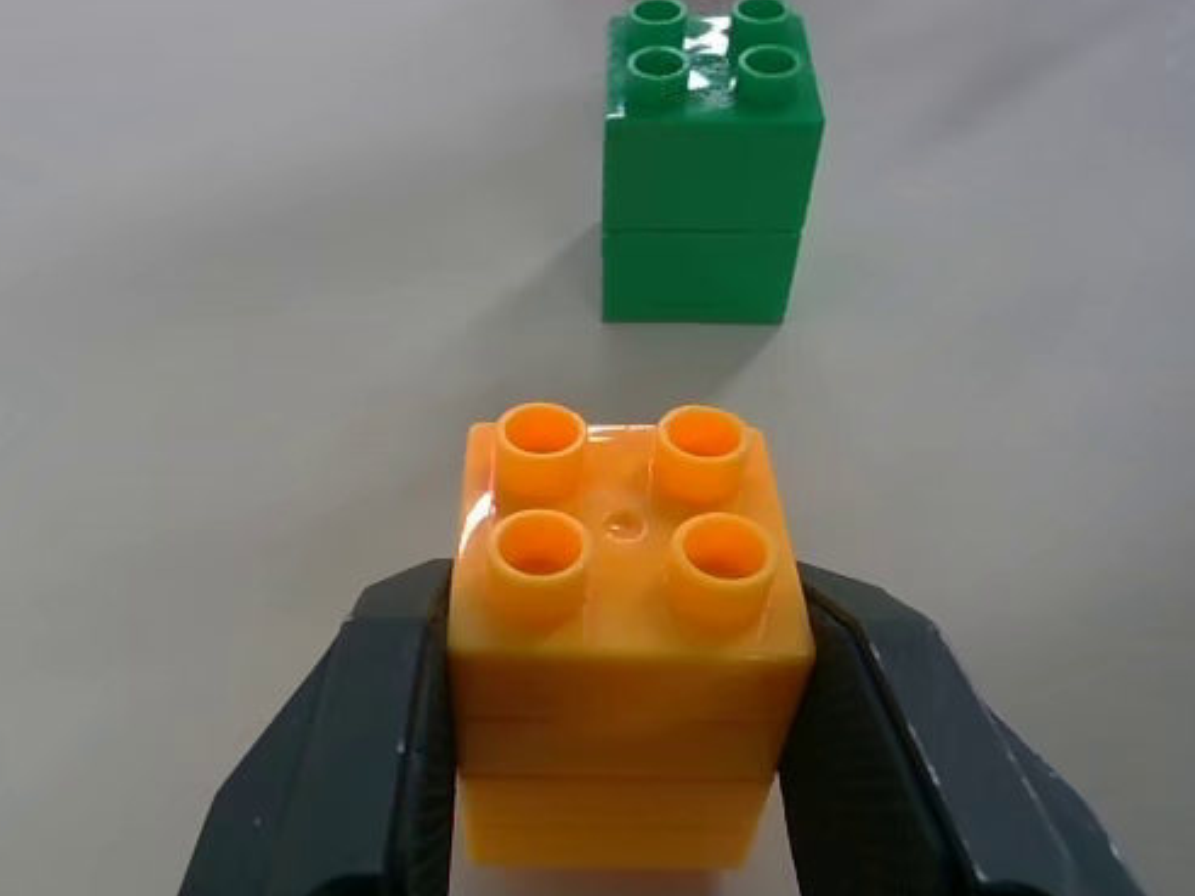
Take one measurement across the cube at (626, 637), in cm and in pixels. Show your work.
True size ~ 3.0 cm
Edges: (447, 635), (812, 641)
Size in the image = sqrt((812 - 447)**2 + (641 - 635)**2) = 365 px
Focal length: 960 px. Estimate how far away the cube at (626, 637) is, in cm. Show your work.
Distance = focal length * true size / size in the image = 960 * 3.0 / 365 = 7.9 cm
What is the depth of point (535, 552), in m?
0.084
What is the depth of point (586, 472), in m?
0.095
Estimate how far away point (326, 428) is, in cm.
15.6
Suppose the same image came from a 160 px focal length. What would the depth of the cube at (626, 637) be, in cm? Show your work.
Distance = focal length * true size / size in the image = 160 * 3.0 / 365 = 1.3 cm
